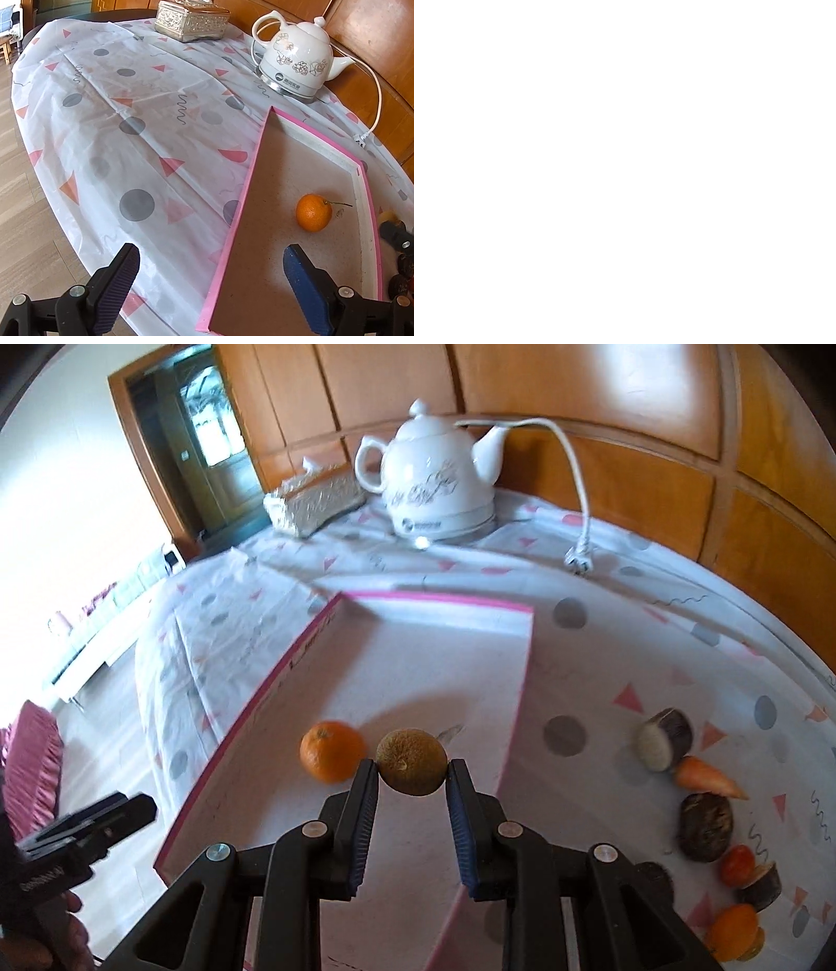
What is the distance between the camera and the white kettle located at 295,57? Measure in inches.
Roughly 14.0 inches.
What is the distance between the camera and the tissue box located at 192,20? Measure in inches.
Roughly 16.4 inches.
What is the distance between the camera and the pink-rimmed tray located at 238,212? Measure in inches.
Roughly 6.6 inches.
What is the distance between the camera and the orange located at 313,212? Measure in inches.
Roughly 7.4 inches.
